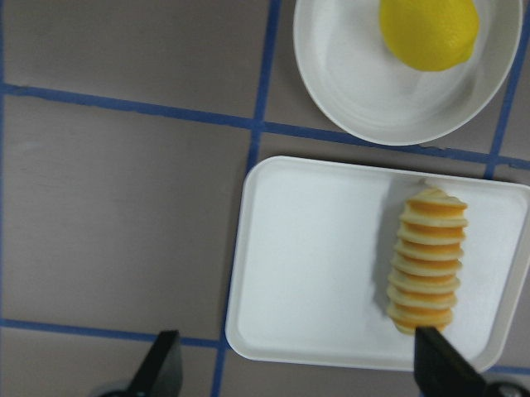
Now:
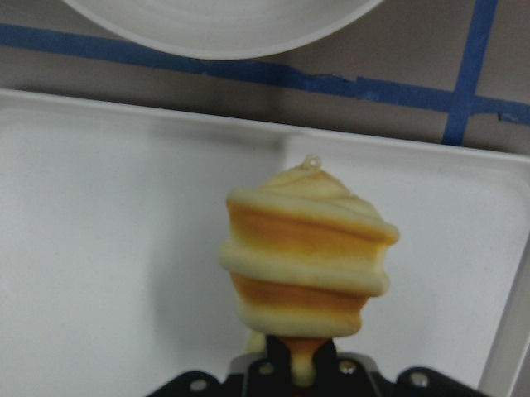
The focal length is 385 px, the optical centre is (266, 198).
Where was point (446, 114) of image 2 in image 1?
[485, 164]
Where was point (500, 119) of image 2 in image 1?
[510, 166]
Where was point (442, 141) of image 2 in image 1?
[483, 177]
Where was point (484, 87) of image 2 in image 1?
[502, 151]
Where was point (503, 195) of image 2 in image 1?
[511, 202]
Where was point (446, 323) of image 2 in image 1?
[484, 269]
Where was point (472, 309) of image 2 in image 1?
[497, 261]
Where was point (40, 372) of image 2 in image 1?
[267, 305]
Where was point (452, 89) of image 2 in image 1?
[488, 153]
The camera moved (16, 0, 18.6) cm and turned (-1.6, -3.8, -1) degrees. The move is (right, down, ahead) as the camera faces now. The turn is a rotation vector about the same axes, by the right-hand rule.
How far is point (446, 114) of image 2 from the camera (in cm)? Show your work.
Same point in image 1: (485, 164)
Lens distortion: small
Without the rotation = (485, 164) rotated by (1.6, 3.8, 1) degrees = (522, 156)
Parallax in x = 522 - 446 = 76 px
Pixels from centre = 522 - 266 = 256 px
Depth = (focal length * move right - pixels from centre * move ahead) / parallax = (385 * 16 - 256 * 18.6) / 76 = (6160 - 4761.6) / 76 = 1398.4 / 76 = 18.4 cm
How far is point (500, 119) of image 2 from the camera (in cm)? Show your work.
Same point in image 1: (510, 166)
Lens distortion: small
Without the rotation = (510, 166) rotated by (1.6, 3.8, 1) degrees = (549, 158)
Parallax in x = 549 - 500 = 49 px
Pixels from centre = 549 - 266 = 283 px
Depth = (focal length * move right - pixels from centre * move ahead) / parallax = (385 * 16 - 283 * 18.6) / 49 = (6160 - 5263.8) / 49 = 896.2 / 49 = 18.3 cm
